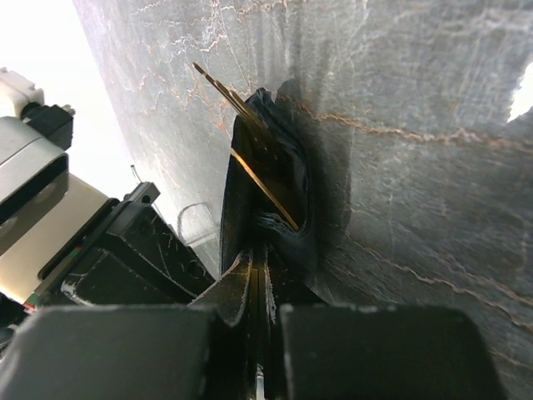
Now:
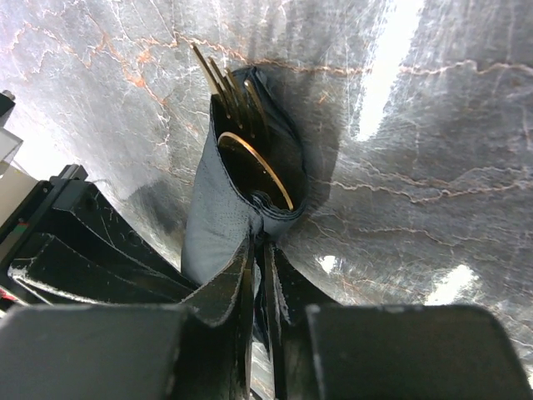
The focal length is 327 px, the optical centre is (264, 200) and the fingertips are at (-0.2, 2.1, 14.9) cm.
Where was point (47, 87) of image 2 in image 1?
[159, 122]
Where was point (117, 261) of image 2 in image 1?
[172, 293]
